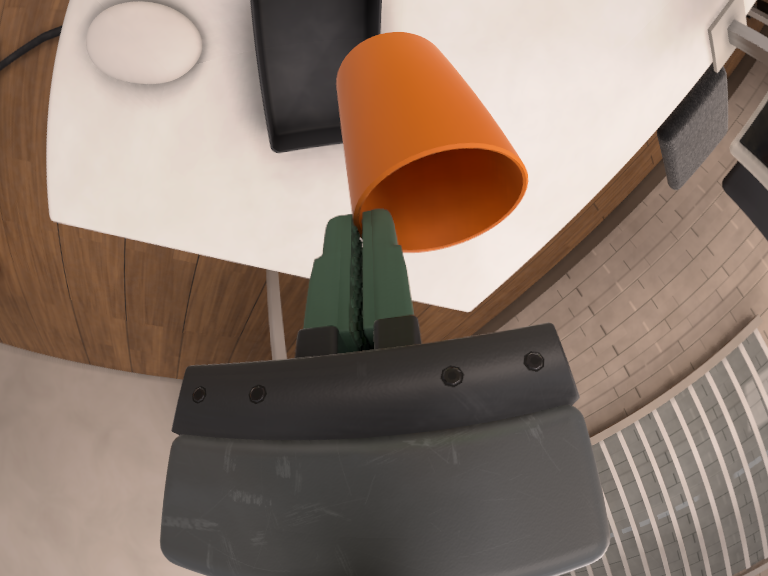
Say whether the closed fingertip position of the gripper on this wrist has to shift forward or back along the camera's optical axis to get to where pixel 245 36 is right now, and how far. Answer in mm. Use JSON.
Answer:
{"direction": "forward", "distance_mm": 107}

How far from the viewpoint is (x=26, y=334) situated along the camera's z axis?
122.5 centimetres

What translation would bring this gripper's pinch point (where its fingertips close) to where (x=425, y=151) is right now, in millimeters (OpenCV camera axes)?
(19, -23, -44)

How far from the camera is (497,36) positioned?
0.296 meters

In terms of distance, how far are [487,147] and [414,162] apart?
8.2 centimetres

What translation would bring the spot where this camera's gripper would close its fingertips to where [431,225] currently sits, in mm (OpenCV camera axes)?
(30, -14, 22)

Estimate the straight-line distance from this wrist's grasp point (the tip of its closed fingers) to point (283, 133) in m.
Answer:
0.293

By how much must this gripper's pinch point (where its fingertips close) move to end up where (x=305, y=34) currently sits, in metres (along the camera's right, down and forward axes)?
(-0.076, -0.251, 0.124)

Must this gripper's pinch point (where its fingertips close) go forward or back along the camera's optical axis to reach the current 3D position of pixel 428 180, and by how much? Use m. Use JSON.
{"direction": "forward", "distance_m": 0.029}

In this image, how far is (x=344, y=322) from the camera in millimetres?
84

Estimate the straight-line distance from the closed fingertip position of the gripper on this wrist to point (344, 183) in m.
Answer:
0.329

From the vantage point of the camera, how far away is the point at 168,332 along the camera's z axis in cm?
170.6

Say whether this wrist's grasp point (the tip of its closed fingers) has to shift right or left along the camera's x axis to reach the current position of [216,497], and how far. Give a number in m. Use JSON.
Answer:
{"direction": "left", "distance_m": 0.028}

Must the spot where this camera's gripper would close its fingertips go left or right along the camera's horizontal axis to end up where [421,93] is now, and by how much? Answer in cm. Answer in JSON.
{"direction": "right", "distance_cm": 2.0}

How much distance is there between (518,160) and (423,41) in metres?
0.083

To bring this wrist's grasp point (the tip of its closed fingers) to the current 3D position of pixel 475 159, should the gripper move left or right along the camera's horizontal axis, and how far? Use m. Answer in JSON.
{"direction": "right", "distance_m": 0.051}

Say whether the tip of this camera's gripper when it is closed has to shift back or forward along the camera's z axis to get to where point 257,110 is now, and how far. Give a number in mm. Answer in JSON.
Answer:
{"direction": "forward", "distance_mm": 180}

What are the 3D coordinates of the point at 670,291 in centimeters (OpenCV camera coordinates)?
(196.4, 2.4, 155.9)

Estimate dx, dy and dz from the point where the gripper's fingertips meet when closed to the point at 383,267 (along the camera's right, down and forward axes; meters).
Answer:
(0.007, 0.010, -0.037)

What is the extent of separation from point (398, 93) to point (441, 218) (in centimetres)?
6.8
